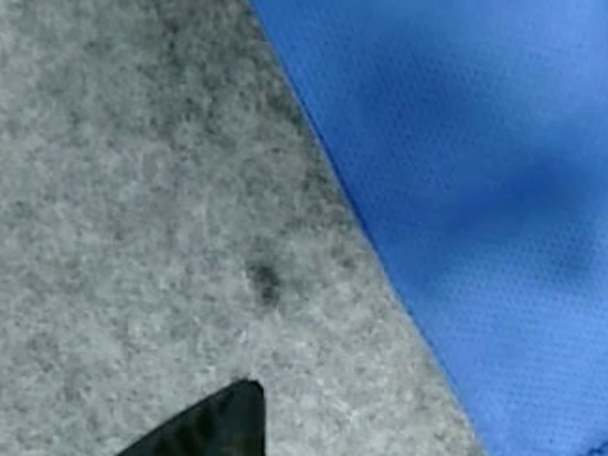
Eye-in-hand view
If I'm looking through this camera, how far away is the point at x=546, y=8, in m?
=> Depth: 0.157 m.
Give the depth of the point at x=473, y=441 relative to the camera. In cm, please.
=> Estimated at 16.1 cm.
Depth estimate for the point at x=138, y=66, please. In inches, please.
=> The camera is 6.4 in from the point at x=138, y=66.
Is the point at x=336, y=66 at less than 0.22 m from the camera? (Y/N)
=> Y.
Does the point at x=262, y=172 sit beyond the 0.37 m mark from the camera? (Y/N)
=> N.
